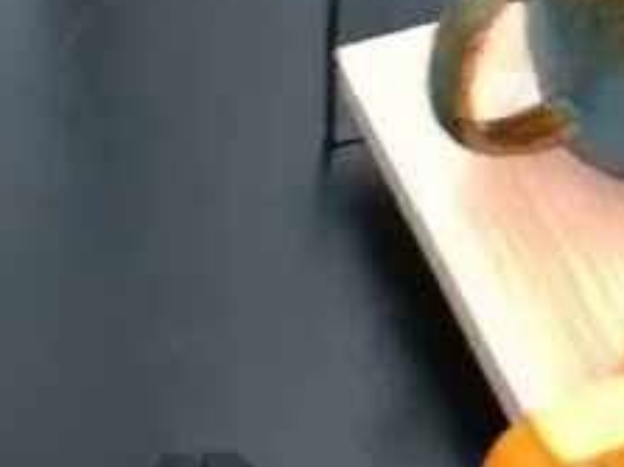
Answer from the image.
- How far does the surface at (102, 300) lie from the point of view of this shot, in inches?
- 13.6 inches
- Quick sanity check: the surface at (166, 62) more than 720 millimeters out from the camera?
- no
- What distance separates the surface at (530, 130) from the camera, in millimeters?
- 289 millimeters
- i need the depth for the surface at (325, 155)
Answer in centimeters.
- 39.4 centimeters
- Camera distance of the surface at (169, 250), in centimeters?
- 36.2 centimeters
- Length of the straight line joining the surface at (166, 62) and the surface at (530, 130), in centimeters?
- 19.8 centimeters
